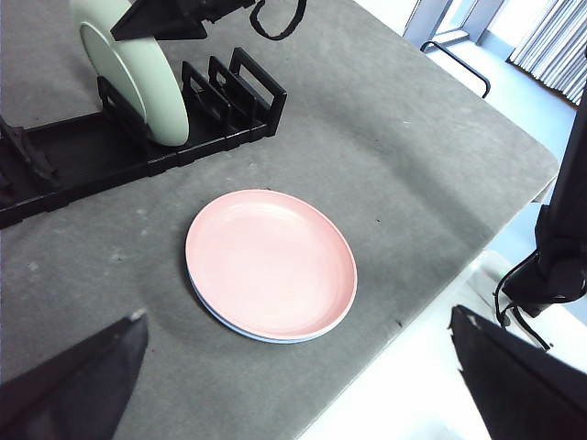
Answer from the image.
Of the two, the spot at pixel <554, 58> and the spot at pixel <371, 299>, the one nearest the camera is the spot at pixel <371, 299>.
From the lens, the spot at pixel <268, 198> is about 536 mm away.
Seen from the camera, the spot at pixel <154, 234> lies at a depth of 484 mm.
The distance between the lens and the spot at pixel <412, 57> is 982 mm.
The spot at pixel <403, 302> is at a depth of 526 mm.
The spot at pixel <155, 148> lies at roughly 525 mm from the camera.
